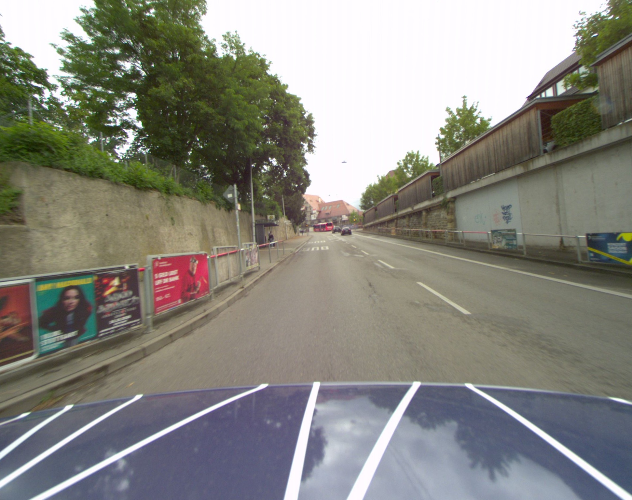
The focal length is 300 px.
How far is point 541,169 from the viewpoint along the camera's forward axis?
1280 cm

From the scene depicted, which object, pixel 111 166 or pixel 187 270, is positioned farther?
pixel 111 166

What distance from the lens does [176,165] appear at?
18199 mm

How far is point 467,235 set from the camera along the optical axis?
2036 cm

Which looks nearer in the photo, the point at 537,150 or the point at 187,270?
the point at 187,270

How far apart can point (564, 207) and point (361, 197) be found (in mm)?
53344

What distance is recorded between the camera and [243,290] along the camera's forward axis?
7.93 metres

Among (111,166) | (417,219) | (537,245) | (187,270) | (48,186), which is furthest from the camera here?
(417,219)

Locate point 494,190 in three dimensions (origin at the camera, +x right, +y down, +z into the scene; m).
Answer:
(10.05, -3.34, 16.45)

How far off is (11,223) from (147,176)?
6035 millimetres

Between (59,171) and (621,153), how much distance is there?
16.6m

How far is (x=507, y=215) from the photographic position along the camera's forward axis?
15.6 meters

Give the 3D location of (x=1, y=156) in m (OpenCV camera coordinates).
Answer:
(-7.16, -2.12, 6.66)

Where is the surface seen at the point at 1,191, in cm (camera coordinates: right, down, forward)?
(-694, -129, 650)

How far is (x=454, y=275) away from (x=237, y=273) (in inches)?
269

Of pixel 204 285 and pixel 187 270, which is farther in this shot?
pixel 204 285

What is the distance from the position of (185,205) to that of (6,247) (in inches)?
341

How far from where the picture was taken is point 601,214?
34.0 ft

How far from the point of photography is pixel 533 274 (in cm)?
931

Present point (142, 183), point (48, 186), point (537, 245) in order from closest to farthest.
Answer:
1. point (48, 186)
2. point (142, 183)
3. point (537, 245)

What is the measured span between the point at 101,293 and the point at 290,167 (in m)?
27.0

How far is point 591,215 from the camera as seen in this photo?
35.3 feet

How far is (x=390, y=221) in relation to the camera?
41.5 metres
